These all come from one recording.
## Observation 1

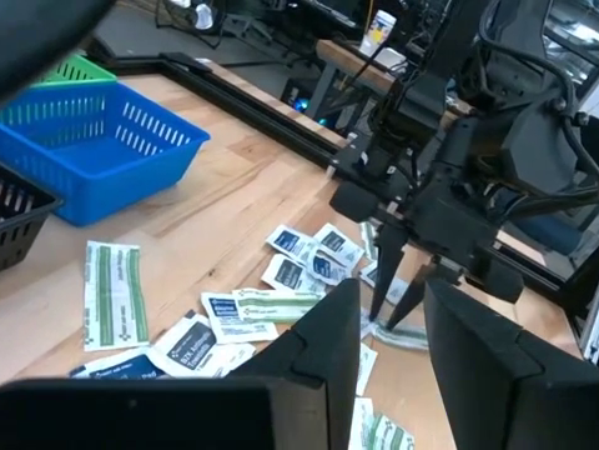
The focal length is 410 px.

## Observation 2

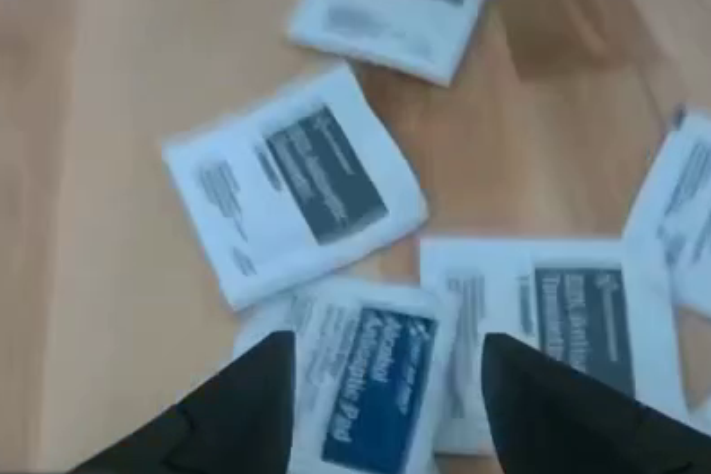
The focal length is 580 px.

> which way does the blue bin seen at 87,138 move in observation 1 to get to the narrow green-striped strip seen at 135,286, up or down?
Down.
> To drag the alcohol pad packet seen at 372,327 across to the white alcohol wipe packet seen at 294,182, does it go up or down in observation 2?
Up.
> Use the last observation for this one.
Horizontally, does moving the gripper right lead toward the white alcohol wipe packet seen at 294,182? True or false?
False.
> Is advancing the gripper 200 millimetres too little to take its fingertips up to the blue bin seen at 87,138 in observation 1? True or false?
True.
